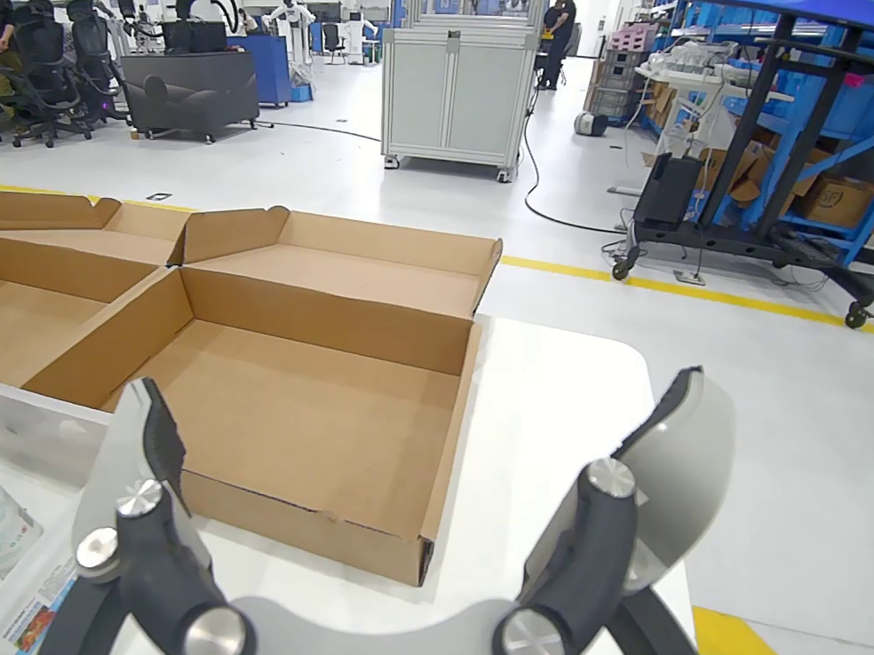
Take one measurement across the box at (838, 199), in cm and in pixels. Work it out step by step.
Real size ≈ 19.4 cm
Endpoints: (833, 225), (844, 176)
Size in pixels = √((844 − 833)² + (225 − 176)²) = 50 px
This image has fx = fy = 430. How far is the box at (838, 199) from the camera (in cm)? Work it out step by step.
Distance = focal length × real size ÷ size in pixels = 430 × 19.4 ÷ 50 = 166.8 cm
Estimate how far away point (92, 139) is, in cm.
338.1
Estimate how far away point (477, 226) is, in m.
2.04
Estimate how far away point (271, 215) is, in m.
0.59
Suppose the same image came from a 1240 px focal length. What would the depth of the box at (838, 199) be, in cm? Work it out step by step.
Distance = focal length × real size ÷ size in pixels = 1240 × 19.4 ÷ 50 = 481.1 cm
